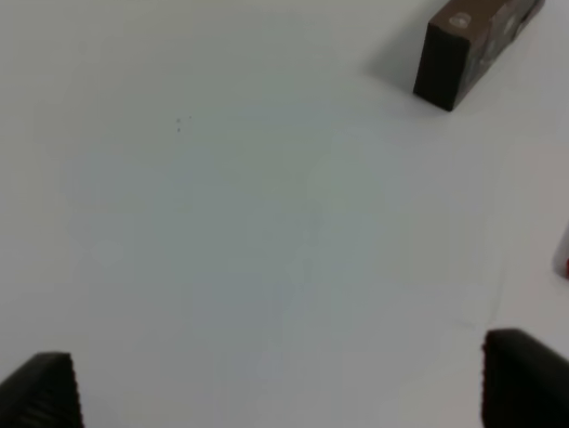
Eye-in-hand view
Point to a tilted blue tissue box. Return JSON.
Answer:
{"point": null}
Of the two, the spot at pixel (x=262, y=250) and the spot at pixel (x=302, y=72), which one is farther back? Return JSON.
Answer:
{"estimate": "spot at pixel (x=302, y=72)"}
